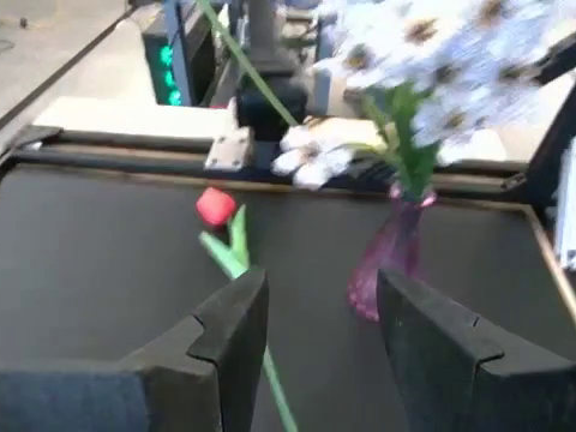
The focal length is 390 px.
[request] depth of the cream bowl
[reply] not visible
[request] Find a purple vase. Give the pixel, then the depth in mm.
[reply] (395, 243), 340mm
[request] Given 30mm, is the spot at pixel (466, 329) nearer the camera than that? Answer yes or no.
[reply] no
